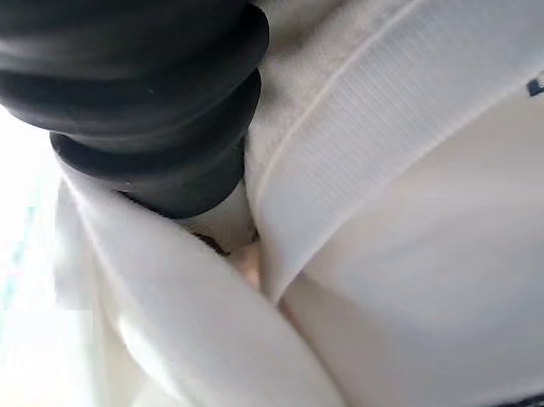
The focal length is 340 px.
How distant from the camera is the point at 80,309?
9.2cm

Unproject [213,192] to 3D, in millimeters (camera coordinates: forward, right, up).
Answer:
(80, -13, 3)

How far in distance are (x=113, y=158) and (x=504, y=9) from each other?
83mm

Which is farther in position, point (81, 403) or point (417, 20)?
point (81, 403)

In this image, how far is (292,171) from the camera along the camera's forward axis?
7.6 centimetres

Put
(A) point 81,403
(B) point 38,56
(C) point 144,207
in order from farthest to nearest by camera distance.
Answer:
(A) point 81,403, (C) point 144,207, (B) point 38,56

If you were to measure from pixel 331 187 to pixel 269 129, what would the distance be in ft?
0.063

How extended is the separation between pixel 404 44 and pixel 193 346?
0.264 feet

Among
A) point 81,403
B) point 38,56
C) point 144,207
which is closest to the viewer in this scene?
point 38,56

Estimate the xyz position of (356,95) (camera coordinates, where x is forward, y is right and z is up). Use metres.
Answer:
(0.071, 0.018, 0.023)

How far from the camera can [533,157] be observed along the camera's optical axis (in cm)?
9.5

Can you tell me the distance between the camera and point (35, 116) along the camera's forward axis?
6.4cm

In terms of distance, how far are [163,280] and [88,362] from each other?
4.2 cm

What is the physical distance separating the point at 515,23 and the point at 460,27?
0.45 inches

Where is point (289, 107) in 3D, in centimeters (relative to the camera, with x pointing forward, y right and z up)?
(7.3, 0.4, 2.1)

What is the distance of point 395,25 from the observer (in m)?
0.066

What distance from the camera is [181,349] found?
0.080 m

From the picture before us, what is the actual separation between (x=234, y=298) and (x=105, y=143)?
0.154 feet

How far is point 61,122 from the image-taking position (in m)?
0.062

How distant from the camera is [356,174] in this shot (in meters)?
0.076

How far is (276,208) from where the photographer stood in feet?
0.271

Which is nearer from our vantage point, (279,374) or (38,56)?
(38,56)

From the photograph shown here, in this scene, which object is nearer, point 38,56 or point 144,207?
point 38,56
